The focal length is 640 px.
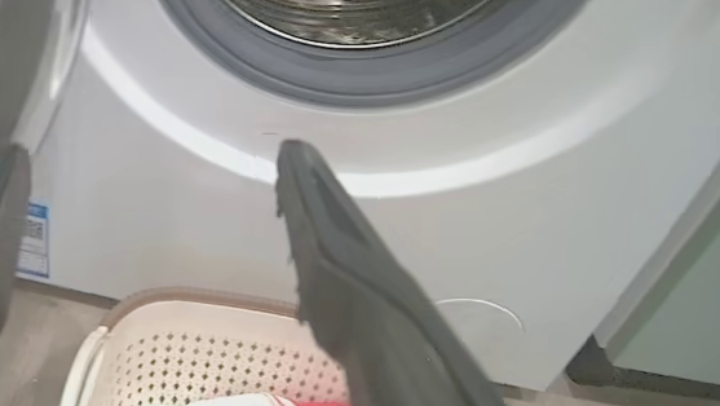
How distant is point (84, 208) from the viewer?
0.586m

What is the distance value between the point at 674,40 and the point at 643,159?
0.096 m

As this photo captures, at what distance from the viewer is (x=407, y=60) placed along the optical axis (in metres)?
0.524

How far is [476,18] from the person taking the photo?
51.2 cm

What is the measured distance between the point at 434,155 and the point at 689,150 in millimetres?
178

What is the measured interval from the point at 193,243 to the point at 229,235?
3.9 centimetres

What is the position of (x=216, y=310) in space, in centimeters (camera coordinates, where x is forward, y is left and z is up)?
(57.5, 12.5, -9.6)

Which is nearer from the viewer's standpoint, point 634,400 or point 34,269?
point 34,269

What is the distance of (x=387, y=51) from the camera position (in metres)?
0.529

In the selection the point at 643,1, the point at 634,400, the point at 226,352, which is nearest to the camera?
the point at 643,1

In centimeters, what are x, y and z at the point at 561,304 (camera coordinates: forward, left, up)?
(67.1, -17.2, -8.7)

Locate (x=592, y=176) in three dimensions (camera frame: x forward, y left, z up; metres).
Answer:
(0.566, -0.174, 0.024)

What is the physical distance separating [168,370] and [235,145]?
0.724 feet

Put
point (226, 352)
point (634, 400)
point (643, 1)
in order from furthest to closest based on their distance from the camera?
1. point (634, 400)
2. point (226, 352)
3. point (643, 1)

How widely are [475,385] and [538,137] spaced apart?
0.501m

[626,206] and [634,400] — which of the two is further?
[634,400]

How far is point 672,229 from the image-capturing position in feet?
2.121

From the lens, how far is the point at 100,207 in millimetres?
583

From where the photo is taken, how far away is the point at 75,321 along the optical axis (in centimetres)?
67.5

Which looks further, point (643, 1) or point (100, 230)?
point (100, 230)

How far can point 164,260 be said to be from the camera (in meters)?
0.633

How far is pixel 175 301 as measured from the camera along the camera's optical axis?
1.833 ft

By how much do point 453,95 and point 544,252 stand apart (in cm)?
17.1
